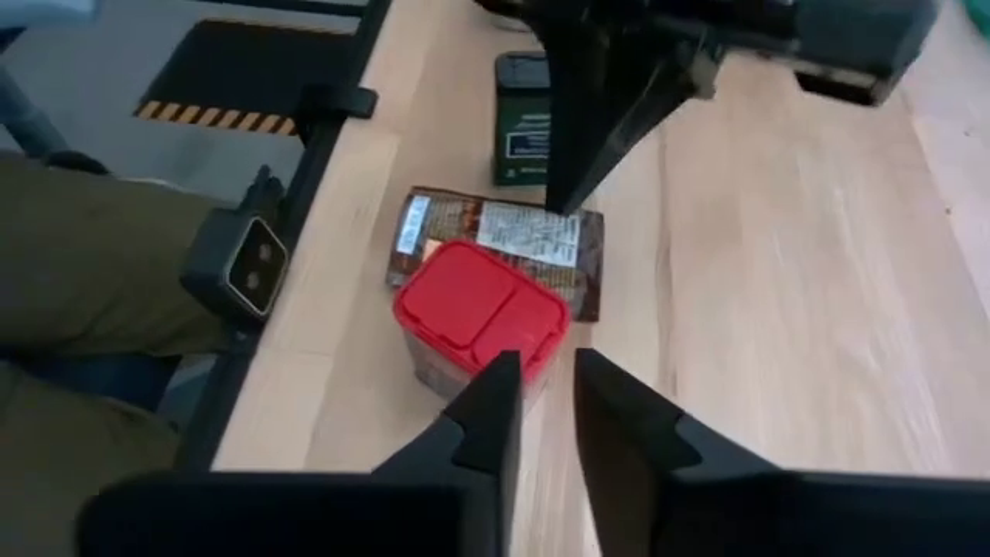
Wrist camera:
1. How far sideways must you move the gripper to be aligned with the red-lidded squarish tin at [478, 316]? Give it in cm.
For the red-lidded squarish tin at [478, 316]: 1.9 cm to the left.
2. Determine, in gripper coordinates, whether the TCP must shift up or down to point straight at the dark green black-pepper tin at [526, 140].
For pointing at the dark green black-pepper tin at [526, 140], the required vertical shift in the gripper frame is up.
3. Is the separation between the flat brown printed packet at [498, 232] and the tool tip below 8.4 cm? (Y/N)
N
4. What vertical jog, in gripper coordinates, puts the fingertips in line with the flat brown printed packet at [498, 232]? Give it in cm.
In the gripper's frame, the vertical correction needed to align with the flat brown printed packet at [498, 232] is 2.3 cm down.
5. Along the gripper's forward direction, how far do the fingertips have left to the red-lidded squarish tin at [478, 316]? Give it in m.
0.087 m ahead.
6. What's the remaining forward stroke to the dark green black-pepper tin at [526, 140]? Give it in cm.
21.2 cm or so.
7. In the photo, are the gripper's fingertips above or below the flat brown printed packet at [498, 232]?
In the photo, the gripper's fingertips are below the flat brown printed packet at [498, 232].
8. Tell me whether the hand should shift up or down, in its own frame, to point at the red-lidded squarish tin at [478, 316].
In the gripper frame, the vertical direction toward the red-lidded squarish tin at [478, 316] is down.
